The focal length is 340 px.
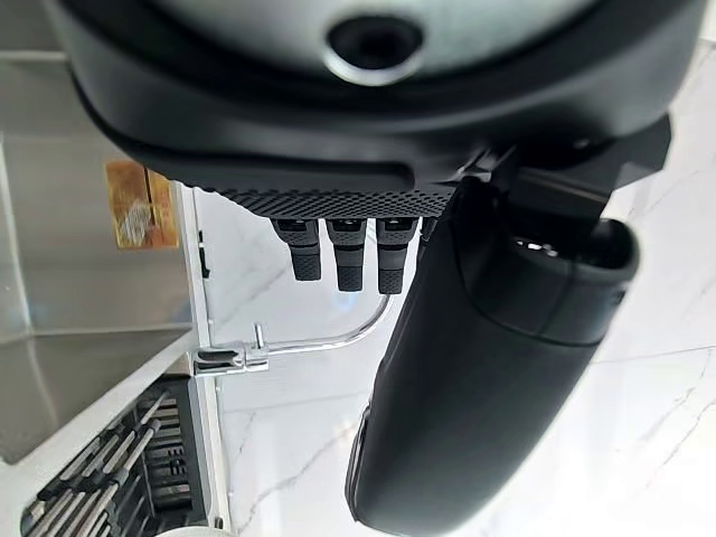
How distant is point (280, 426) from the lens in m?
0.620

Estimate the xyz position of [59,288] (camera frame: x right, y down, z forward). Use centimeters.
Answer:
(-41.2, 0.9, 44.0)

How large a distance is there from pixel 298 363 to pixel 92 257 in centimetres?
34.1

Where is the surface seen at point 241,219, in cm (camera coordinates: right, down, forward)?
(-22.4, -10.3, 56.8)

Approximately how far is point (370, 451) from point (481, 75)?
0.087 m

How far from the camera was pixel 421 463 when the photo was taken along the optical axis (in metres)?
0.081

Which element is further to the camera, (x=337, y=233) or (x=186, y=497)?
(x=186, y=497)

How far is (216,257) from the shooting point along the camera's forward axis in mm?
564

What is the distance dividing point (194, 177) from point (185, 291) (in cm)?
48.1

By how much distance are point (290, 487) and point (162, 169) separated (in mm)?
720

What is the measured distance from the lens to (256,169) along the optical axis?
0.062 meters

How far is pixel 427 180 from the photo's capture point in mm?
68

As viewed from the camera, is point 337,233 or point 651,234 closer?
point 337,233

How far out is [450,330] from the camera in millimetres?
68

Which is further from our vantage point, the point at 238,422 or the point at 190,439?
the point at 238,422

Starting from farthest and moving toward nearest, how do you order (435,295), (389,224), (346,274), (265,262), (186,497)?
1. (265,262)
2. (186,497)
3. (346,274)
4. (389,224)
5. (435,295)

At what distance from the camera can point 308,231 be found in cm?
14.9

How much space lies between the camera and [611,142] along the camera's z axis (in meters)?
0.053

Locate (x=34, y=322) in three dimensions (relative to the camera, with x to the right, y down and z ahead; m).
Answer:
(-0.431, 0.053, 0.423)

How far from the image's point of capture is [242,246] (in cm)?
57.2

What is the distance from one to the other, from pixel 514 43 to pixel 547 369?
55 millimetres

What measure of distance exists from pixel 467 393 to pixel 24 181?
60.5cm

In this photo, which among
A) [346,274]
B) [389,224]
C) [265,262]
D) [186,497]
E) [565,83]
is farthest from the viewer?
[265,262]
